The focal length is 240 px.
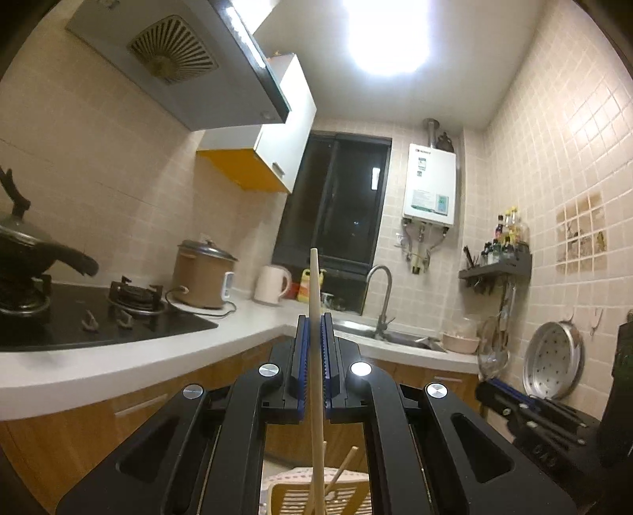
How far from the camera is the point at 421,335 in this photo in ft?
4.511

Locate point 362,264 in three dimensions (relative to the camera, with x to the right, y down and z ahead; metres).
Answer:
(0.305, 0.048, 1.611)

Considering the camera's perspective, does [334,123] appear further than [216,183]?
Yes

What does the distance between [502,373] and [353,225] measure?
130.6 centimetres

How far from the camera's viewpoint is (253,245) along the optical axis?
4.840 ft

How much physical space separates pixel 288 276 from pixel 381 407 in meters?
1.425

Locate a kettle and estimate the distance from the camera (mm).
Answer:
[273, 283], 1427 mm

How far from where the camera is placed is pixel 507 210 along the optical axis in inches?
39.52

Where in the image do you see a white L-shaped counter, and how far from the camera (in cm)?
(245, 329), 75.6 cm

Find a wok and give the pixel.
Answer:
[23,246]

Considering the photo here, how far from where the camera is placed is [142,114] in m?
0.651

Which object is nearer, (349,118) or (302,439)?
(302,439)

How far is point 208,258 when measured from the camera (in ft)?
2.858

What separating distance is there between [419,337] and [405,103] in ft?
5.190

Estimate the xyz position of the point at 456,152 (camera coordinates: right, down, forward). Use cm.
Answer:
(105.2, -79.6, 149.2)

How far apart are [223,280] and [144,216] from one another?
45.0cm

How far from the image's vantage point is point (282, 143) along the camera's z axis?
1.184 m

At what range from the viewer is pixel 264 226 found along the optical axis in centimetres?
153.9

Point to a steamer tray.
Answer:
(553, 361)

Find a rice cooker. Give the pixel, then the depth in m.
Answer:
(204, 273), 0.863 m

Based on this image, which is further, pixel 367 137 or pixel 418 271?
pixel 367 137

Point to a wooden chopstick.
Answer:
[316, 337]

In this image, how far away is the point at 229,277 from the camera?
0.954 metres
